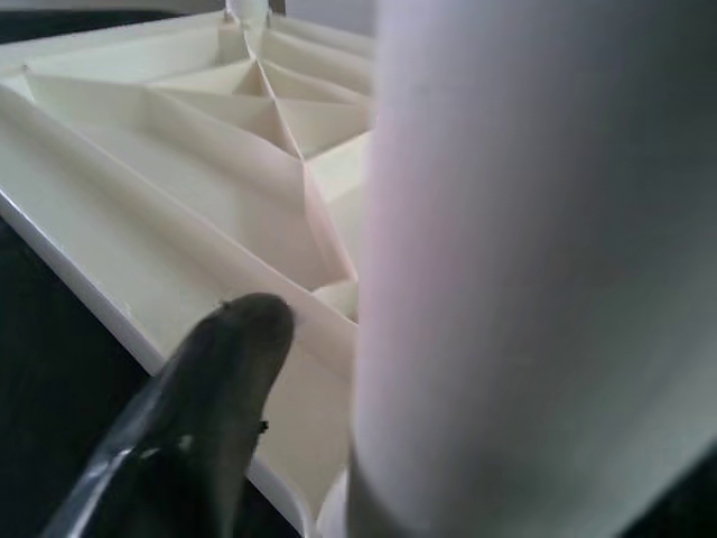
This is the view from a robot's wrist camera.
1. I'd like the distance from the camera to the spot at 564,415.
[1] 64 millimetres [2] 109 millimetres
[1] 64 millimetres
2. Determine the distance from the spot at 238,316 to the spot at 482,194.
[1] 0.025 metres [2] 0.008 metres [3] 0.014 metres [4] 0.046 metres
[4] 0.046 metres
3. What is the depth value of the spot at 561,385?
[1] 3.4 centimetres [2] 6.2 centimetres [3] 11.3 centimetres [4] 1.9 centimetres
[2] 6.2 centimetres
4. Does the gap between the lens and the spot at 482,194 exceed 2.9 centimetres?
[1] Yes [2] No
[1] Yes
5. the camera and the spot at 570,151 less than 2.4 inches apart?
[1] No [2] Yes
[2] Yes
